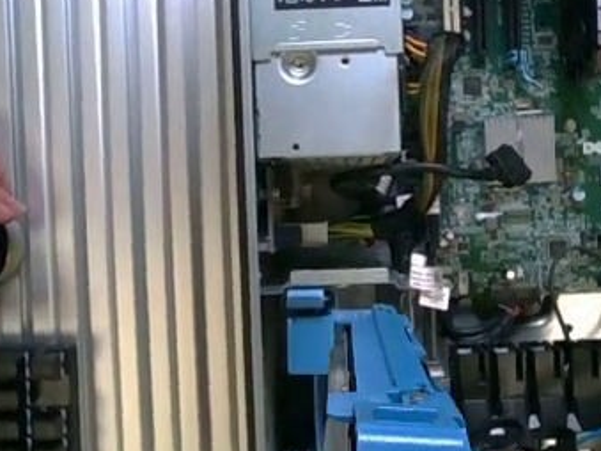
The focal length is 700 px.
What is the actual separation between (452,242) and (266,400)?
0.191m

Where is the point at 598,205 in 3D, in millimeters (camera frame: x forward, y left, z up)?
(443, -193, 13)

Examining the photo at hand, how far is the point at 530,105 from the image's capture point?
1.458 ft

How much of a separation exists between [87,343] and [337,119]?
0.908ft

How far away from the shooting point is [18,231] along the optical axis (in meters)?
0.485

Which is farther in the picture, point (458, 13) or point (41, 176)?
point (41, 176)

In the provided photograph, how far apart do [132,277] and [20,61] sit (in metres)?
0.169

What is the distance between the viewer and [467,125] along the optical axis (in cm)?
44.7

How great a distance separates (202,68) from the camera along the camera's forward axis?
479 mm

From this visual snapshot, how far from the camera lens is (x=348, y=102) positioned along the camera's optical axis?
0.305 meters

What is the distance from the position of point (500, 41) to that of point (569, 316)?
188 mm

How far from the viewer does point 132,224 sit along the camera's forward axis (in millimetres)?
485

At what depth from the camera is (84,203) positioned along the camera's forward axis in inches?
19.23

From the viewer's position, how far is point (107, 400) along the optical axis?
48.9cm

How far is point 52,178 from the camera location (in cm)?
48.9

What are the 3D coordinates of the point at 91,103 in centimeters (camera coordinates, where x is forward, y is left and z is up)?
(48.4, 14.3, 8.4)

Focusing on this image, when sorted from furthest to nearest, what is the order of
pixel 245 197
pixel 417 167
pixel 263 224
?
pixel 417 167 → pixel 263 224 → pixel 245 197

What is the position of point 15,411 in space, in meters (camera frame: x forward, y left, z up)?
(0.461, 0.186, -0.121)

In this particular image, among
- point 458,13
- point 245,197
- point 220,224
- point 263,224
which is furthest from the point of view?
point 220,224

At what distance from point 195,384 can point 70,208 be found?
14.9 cm

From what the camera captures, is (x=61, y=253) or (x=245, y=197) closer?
(x=245, y=197)

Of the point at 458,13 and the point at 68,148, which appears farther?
the point at 68,148

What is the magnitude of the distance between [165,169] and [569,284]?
0.920 ft
